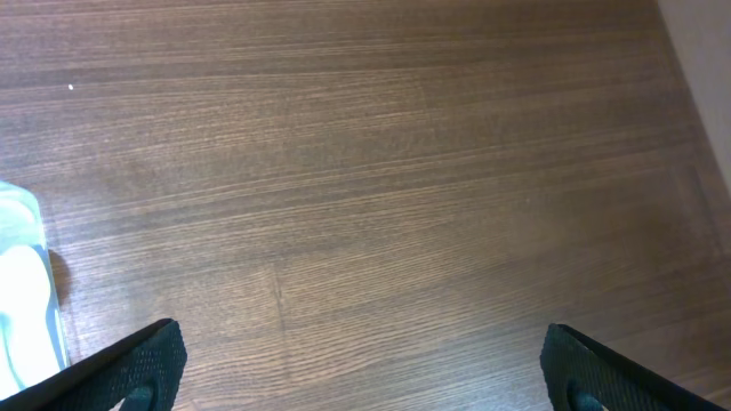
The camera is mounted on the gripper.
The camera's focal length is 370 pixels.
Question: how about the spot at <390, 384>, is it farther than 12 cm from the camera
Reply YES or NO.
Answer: YES

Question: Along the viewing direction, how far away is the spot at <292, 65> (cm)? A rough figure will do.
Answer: about 34 cm

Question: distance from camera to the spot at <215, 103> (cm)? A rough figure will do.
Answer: about 32 cm

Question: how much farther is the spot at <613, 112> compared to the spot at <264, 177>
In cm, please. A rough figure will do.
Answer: about 8 cm

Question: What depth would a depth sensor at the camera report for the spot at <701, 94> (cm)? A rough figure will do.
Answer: about 42 cm

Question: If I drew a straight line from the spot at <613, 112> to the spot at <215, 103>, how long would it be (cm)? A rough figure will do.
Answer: about 40 cm

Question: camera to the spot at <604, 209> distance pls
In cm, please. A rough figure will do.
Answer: about 37 cm

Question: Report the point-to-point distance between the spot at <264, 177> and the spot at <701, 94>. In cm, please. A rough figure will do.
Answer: about 49 cm

